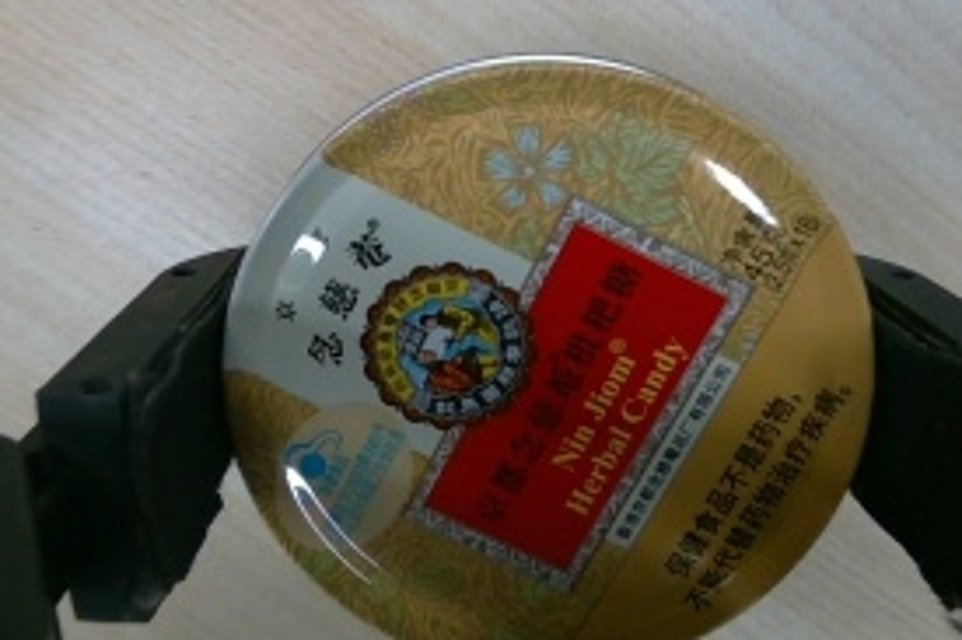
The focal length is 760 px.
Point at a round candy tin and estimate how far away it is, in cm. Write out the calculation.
Pixel: (550, 344)
Opposite edges: (229, 360), (869, 360)
Size in the image = 869 - 229 = 640 px
Actual size ~ 6.1 cm
Depth = focal length * actual size / size in the image = 760 * 6.1 / 640 = 7.2 cm
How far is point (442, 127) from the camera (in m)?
0.07
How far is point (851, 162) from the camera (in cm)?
12.0
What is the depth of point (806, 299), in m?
0.07
